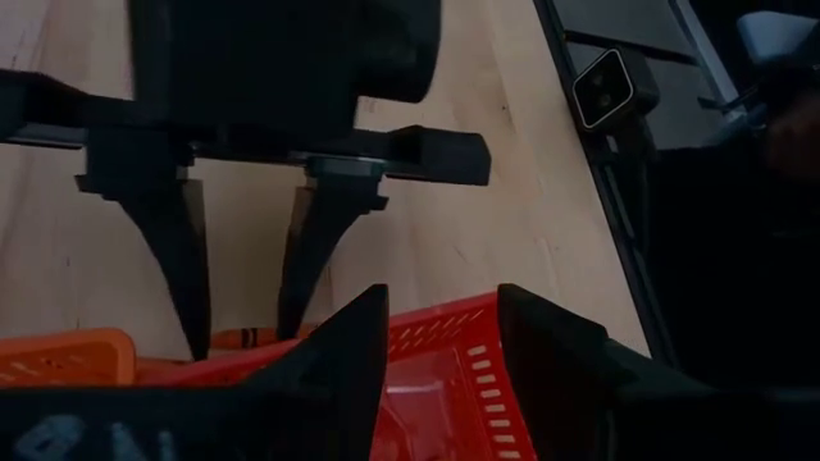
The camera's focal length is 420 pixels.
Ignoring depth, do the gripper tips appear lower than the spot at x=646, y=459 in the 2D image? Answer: no
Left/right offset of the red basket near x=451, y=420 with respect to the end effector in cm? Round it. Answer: right 1 centimetre
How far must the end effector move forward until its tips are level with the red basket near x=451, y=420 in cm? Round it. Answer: about 7 centimetres
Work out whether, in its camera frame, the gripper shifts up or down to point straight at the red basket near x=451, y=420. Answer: down
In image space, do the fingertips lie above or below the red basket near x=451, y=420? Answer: above
